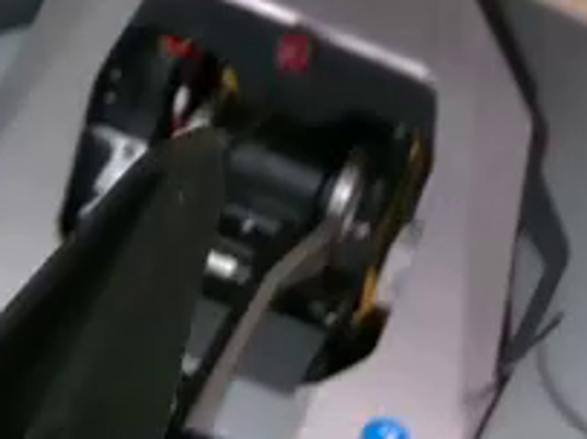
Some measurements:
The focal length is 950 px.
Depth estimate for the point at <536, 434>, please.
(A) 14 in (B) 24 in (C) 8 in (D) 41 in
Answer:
D
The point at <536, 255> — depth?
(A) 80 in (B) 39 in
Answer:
B
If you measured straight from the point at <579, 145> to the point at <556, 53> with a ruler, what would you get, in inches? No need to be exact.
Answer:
4 in.
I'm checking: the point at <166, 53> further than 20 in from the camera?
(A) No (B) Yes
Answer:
B
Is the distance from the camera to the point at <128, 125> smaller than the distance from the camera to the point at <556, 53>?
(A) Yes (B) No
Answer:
A
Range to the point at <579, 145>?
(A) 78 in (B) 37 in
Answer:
B
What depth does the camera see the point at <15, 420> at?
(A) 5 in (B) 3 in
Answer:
B
